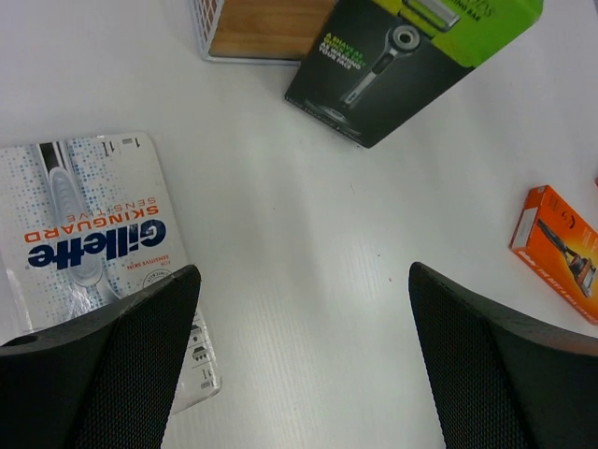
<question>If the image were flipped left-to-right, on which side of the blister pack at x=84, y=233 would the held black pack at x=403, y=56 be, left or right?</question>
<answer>left</answer>
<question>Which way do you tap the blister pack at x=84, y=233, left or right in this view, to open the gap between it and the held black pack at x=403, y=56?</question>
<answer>left</answer>
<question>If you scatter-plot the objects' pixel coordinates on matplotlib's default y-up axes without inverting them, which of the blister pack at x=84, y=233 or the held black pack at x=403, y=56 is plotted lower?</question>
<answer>the held black pack</answer>
